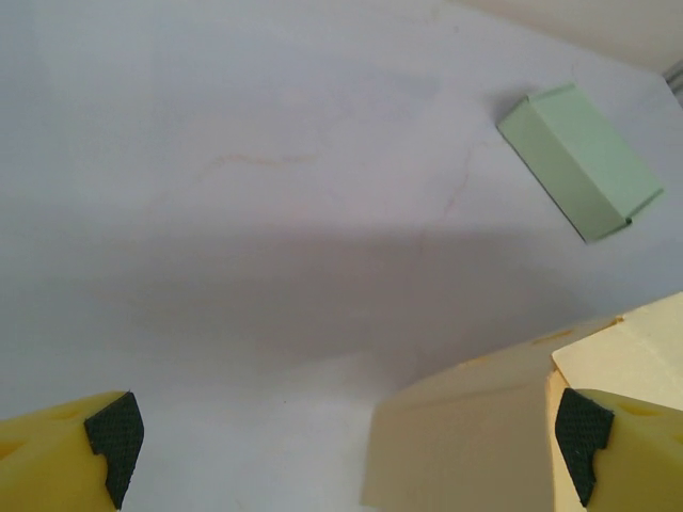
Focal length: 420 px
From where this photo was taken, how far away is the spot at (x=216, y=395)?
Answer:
0.219 m.
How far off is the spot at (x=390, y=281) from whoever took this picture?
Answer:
0.294 m.
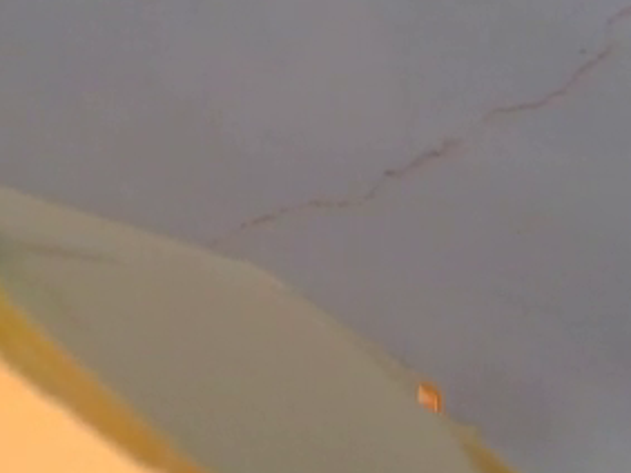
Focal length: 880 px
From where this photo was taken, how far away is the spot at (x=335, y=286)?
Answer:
0.206 m.
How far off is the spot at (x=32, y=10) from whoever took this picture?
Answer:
0.251 m.
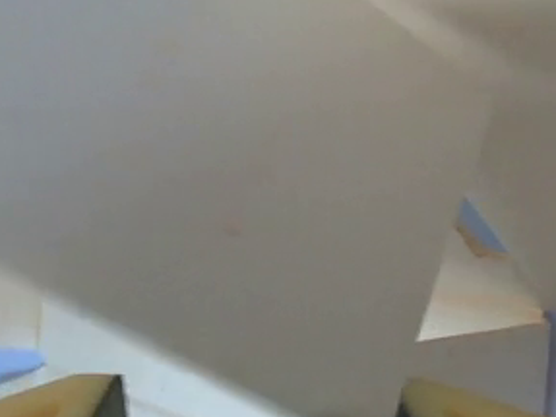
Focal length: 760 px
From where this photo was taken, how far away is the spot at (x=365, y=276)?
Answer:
0.085 m.
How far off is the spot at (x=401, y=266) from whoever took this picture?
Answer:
0.088 m.
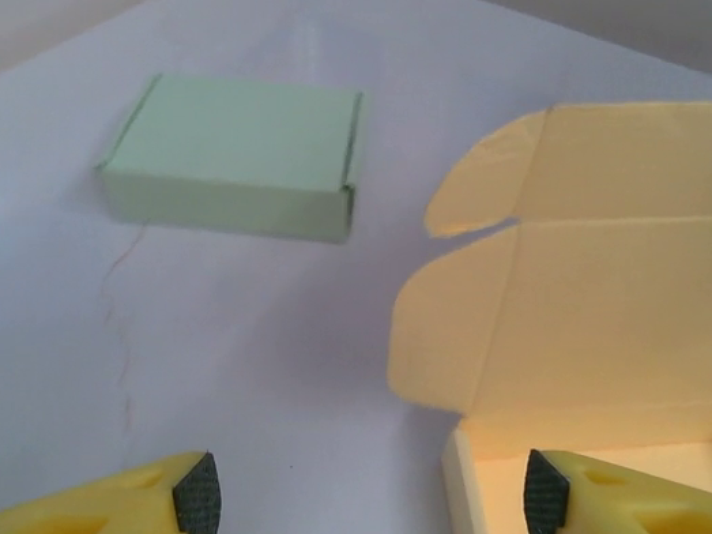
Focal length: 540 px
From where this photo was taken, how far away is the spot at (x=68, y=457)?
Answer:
0.250 m.
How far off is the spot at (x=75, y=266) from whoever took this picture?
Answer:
0.321 m.
